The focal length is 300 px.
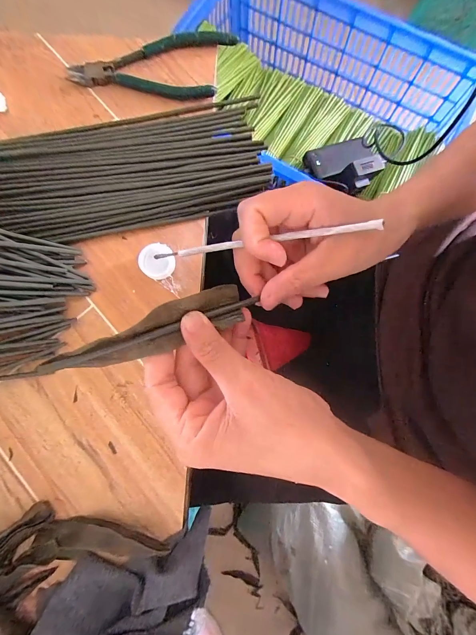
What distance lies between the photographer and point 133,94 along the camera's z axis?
1.034 ft

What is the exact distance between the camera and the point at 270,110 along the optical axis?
0.70 metres

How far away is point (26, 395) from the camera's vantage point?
269mm

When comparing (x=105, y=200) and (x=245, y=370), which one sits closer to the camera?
(x=245, y=370)

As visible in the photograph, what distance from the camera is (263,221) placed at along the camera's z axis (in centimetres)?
17.5

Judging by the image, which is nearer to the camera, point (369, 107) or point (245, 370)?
point (245, 370)

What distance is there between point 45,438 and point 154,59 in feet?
1.31

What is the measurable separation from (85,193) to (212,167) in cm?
12.9

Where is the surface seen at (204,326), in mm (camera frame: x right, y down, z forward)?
(-19, 5, 170)

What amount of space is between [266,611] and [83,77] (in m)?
1.17

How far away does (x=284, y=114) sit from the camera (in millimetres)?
696

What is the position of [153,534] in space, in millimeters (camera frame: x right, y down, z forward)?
(-71, 183, 250)

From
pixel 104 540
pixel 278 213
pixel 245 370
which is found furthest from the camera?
pixel 104 540

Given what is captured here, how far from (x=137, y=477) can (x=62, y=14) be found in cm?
196.7

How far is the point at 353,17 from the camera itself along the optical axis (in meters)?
0.67

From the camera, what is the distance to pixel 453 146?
0.866 ft

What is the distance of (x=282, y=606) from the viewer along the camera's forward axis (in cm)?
80.0

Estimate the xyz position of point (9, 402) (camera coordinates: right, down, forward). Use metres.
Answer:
(-0.207, 0.077, 0.268)

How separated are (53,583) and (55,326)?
8.32 inches

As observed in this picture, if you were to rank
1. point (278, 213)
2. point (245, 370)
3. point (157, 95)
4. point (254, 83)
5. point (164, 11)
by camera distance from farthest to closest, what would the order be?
point (164, 11), point (254, 83), point (157, 95), point (278, 213), point (245, 370)

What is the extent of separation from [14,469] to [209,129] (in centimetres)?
37.1

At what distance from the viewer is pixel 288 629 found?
77.0 cm

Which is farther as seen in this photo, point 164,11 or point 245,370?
point 164,11
